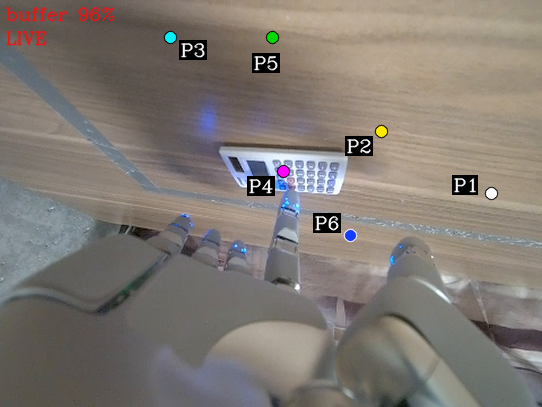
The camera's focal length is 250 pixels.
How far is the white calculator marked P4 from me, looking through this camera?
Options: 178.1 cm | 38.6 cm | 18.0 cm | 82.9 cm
18.0 cm
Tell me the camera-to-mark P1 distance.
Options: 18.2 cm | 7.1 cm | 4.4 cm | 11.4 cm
18.2 cm
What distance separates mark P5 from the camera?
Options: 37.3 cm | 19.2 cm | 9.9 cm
9.9 cm
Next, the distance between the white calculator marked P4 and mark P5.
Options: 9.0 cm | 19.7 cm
9.0 cm
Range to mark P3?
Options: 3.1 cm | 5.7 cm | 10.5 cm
10.5 cm
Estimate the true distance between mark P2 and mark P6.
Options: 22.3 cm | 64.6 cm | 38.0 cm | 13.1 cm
22.3 cm
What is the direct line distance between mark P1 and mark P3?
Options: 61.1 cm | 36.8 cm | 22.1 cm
22.1 cm
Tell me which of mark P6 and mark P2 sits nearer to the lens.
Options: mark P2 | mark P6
mark P2
